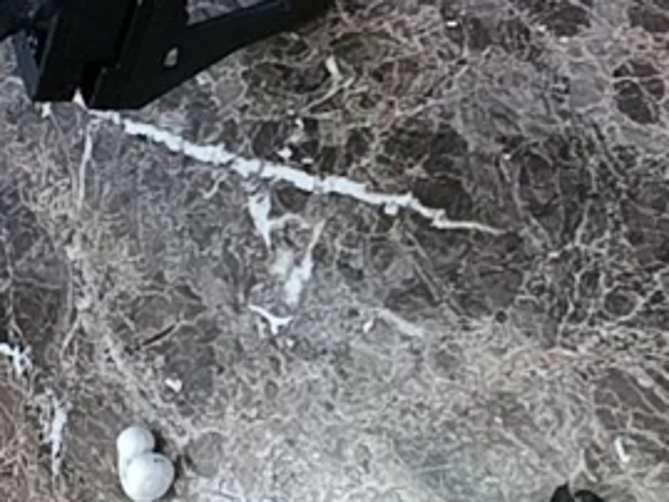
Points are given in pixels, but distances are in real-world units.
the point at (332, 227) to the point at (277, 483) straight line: 3.2 inches
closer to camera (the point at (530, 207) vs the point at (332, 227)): The point at (530, 207)
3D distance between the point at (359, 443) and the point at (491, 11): 5.3 inches
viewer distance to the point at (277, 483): 10.2 inches
